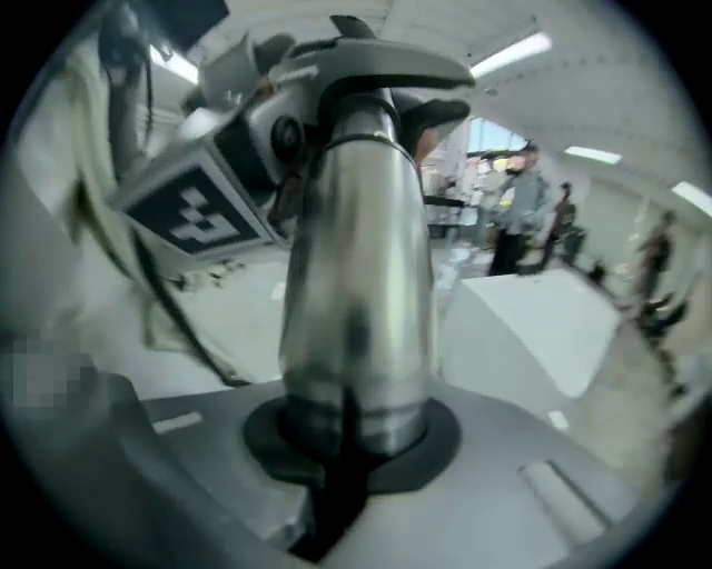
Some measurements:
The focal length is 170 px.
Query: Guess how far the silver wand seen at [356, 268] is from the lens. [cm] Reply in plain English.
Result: The z-distance from the camera to the silver wand seen at [356, 268] is 5.8 centimetres.
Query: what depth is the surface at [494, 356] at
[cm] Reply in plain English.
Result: The distance from the camera to the surface at [494, 356] is 56.7 centimetres.
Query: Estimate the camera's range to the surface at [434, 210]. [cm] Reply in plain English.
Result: The depth of the surface at [434, 210] is 276.8 centimetres.
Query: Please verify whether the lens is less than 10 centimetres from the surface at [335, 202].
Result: Yes.
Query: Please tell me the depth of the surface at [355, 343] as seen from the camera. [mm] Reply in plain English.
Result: Measured from the camera, the surface at [355, 343] is 54 millimetres away.
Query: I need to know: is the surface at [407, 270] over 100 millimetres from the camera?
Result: No.
